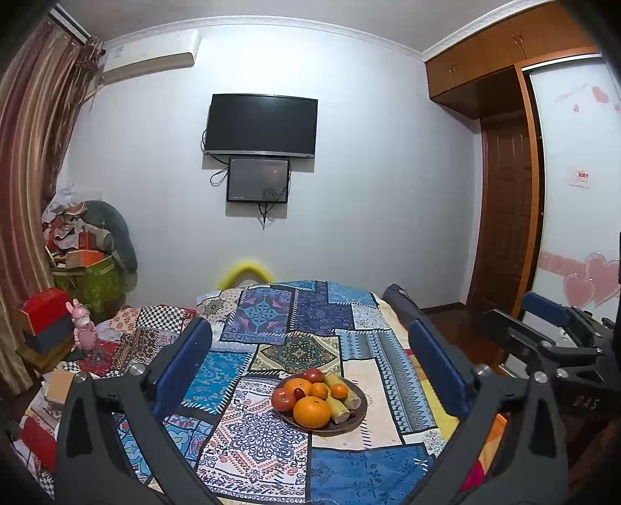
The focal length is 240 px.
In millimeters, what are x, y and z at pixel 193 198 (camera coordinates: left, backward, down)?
(796, -1439, -352)

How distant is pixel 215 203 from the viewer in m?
1.483

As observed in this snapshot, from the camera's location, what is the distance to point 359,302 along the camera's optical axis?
87.2cm

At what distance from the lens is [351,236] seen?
5.724 feet

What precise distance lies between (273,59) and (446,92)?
4.678 feet

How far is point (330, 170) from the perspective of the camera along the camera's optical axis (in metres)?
1.609

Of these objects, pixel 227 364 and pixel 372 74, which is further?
pixel 372 74

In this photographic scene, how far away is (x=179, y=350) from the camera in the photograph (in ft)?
0.252

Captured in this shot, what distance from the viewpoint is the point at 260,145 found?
4.607 feet

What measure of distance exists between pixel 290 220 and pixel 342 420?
1376mm

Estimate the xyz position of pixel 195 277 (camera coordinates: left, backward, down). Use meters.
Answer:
(0.822, -1.537, 0.186)

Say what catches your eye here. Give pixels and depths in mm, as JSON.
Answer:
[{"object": "wooden wardrobe", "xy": [500, 217], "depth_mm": 1690}, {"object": "dark television", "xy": [262, 126], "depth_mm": 1380}, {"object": "white wall", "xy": [369, 175], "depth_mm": 1680}]

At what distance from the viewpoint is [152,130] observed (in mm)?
1261

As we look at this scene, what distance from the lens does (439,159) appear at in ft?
5.893

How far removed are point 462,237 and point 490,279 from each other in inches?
20.14

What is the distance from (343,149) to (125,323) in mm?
1718

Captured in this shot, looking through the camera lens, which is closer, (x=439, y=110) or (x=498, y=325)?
(x=498, y=325)

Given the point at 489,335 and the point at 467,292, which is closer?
the point at 489,335
